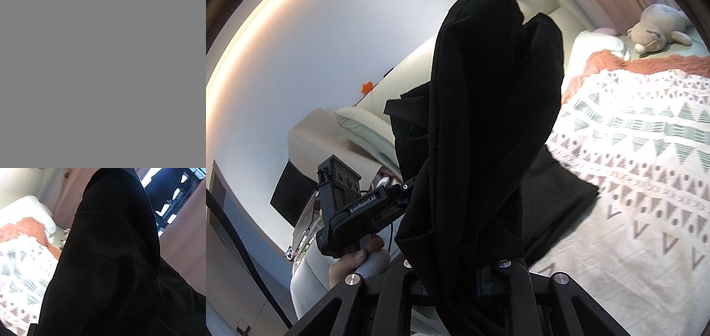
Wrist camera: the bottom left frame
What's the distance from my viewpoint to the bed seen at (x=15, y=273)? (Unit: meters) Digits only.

0.618

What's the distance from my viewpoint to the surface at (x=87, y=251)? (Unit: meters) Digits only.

0.110

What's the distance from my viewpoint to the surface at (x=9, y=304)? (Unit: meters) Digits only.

0.486

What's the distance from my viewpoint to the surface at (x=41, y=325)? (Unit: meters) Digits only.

0.089

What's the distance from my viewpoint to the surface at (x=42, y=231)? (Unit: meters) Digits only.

1.069

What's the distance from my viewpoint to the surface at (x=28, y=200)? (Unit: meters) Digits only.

1.189

